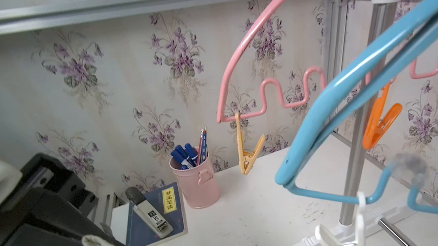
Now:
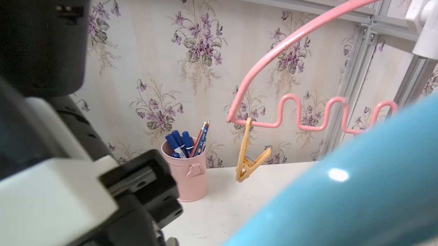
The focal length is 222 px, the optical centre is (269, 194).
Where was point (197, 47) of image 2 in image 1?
[178, 62]
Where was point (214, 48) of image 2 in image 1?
[194, 58]
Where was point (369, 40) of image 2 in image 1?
[339, 2]
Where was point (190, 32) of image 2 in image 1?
[168, 50]
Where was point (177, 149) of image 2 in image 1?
[183, 162]
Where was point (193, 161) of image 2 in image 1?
[200, 169]
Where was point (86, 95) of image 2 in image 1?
[93, 136]
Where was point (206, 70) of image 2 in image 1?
[191, 81]
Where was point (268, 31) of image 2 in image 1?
[239, 25]
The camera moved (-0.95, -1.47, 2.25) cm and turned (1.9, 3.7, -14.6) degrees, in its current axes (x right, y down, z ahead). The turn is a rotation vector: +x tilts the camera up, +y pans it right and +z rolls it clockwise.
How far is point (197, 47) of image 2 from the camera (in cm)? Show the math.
In image 1: (178, 62)
Lens distortion: small, but non-square pixels can throw off triangulation
Estimated depth ~ 52.5 cm
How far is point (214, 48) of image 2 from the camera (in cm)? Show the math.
In image 1: (194, 58)
Lens distortion: small, but non-square pixels can throw off triangulation
Estimated depth ~ 53.6 cm
